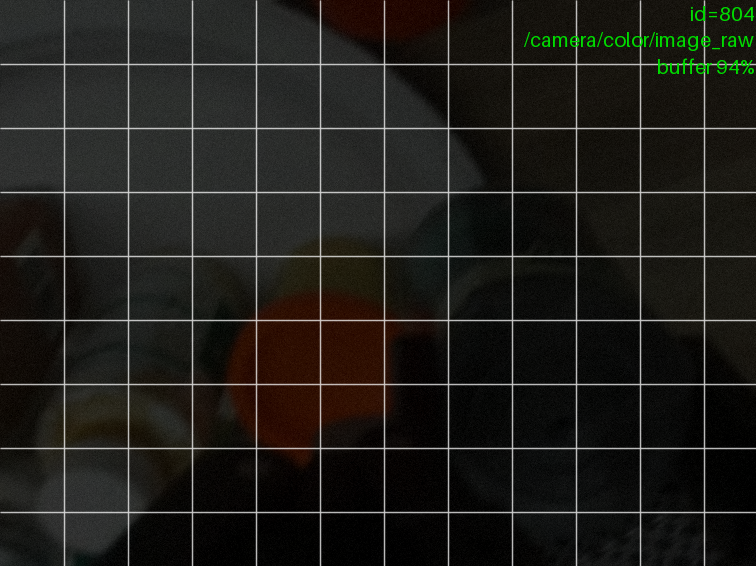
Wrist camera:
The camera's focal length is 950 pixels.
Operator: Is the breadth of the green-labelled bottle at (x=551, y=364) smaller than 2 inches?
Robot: Yep.
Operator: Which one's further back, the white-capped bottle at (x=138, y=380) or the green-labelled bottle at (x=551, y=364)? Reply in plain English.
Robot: Out of the white-capped bottle at (x=138, y=380) and the green-labelled bottle at (x=551, y=364), the one further from the camera is the white-capped bottle.
